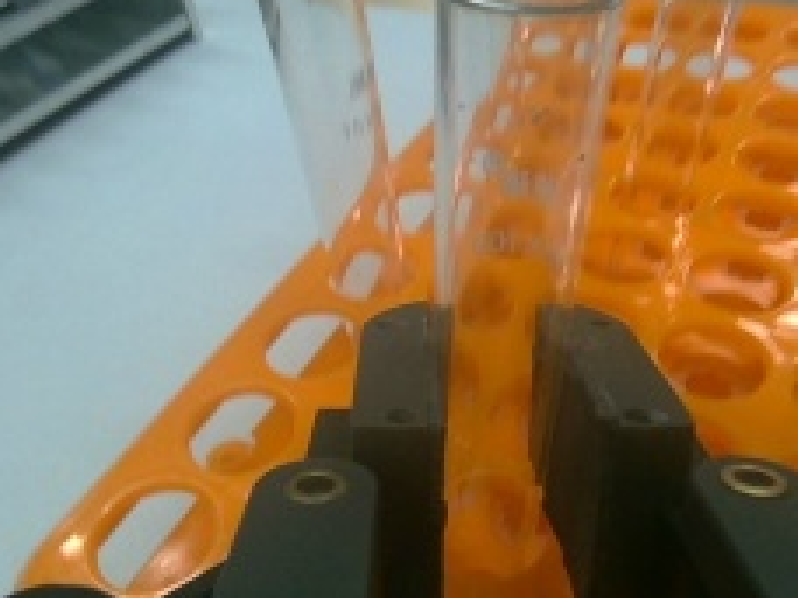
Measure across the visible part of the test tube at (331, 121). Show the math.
True size ≈ 1.3 cm
Opposite edges: (297, 130), (379, 111)
Size in pixels = √((379 - 297)² + (130 - 111)²) = 84 px
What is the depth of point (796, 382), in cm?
12.7
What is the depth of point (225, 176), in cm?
27.4
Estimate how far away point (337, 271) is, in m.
0.149
